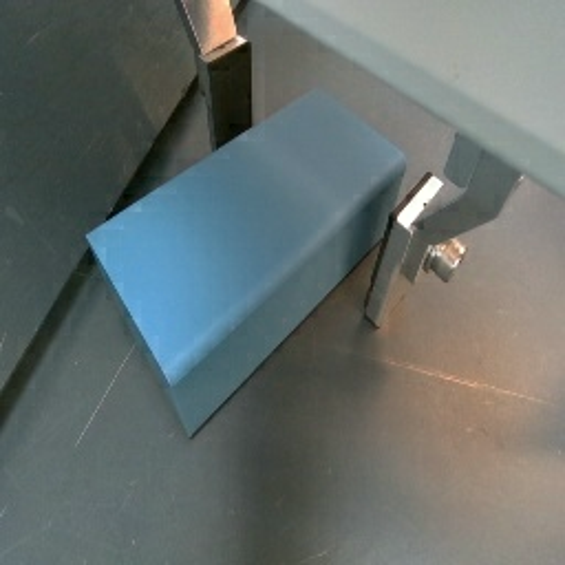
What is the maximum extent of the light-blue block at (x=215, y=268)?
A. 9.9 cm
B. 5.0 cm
A
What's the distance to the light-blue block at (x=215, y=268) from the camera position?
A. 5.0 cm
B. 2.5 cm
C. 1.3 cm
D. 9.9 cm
D
